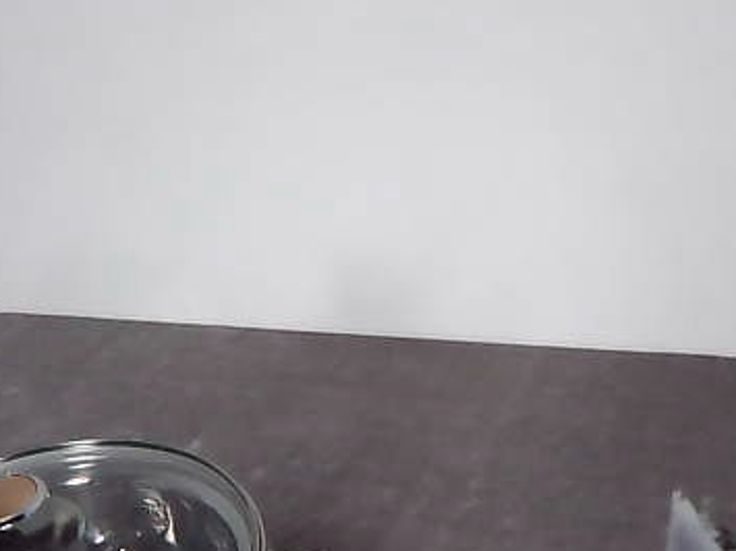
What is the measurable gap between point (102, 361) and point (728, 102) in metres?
0.62

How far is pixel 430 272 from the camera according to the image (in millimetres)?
853

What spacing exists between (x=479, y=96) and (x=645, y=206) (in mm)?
158

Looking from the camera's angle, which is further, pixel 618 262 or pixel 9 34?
pixel 9 34

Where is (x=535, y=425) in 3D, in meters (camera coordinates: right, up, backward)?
(0.134, -0.120, -0.736)

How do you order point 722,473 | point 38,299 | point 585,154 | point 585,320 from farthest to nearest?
point 38,299, point 585,320, point 585,154, point 722,473

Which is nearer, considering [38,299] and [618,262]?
[618,262]

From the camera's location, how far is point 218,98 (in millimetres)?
849

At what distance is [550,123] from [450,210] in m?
0.12

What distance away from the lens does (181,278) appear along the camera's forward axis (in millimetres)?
963

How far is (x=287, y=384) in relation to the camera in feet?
2.79

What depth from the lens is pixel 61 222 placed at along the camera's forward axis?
3.225 feet

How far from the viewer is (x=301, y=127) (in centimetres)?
83.1

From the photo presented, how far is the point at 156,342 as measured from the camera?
95.9 cm

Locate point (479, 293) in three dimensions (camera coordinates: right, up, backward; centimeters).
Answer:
(10.1, -1.6, -84.4)

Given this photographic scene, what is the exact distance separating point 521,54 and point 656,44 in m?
0.10

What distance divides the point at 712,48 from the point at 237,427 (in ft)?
1.56

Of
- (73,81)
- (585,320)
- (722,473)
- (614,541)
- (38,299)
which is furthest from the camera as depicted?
(38,299)

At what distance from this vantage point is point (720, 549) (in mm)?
114

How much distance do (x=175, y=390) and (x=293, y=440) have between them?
15.6 cm

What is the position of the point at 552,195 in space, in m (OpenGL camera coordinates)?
(0.152, 0.065, -0.775)

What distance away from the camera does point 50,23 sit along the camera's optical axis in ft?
2.87

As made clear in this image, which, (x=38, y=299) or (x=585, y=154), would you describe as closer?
(x=585, y=154)
